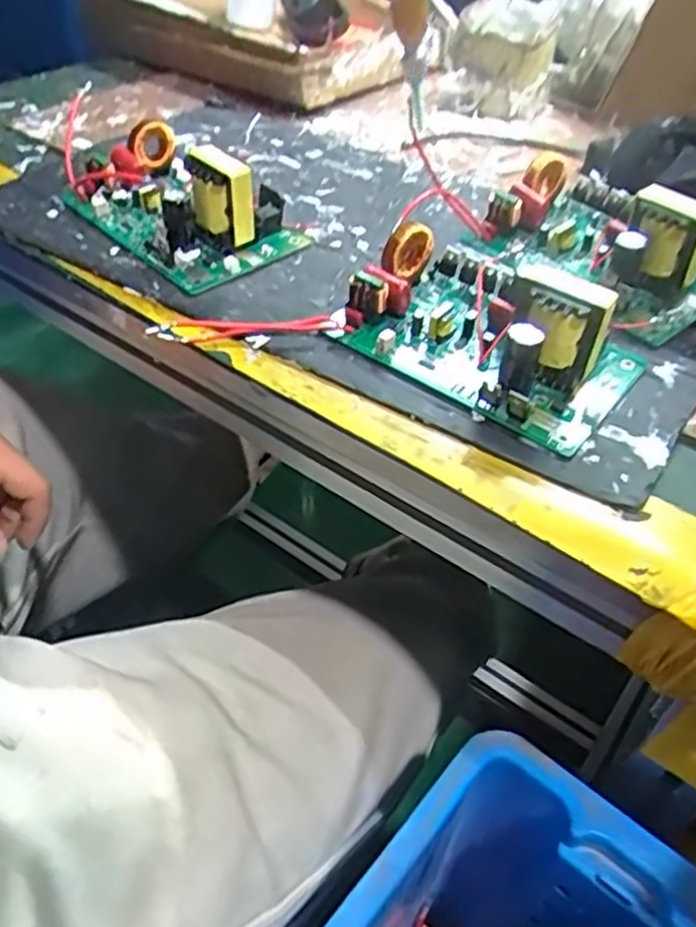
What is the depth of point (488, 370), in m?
0.34
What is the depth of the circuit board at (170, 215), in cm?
46.5
